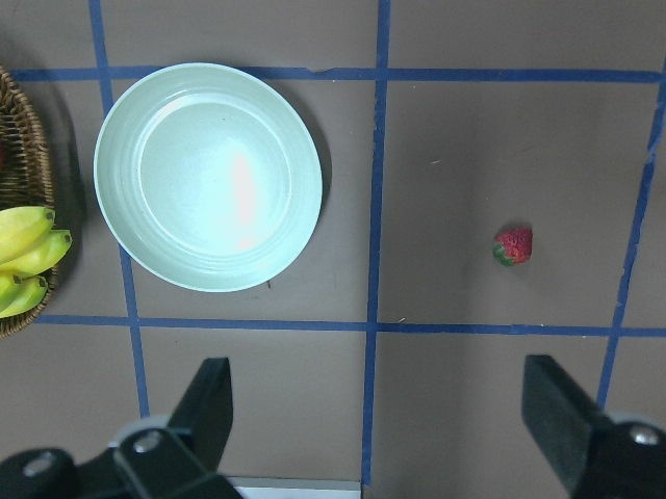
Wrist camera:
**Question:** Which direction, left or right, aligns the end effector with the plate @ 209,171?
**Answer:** left

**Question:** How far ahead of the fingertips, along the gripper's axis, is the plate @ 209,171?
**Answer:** 28.5cm

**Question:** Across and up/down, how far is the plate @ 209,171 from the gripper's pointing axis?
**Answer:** left: 13.5cm / up: 4.9cm

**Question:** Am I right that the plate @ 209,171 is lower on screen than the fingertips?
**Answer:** no

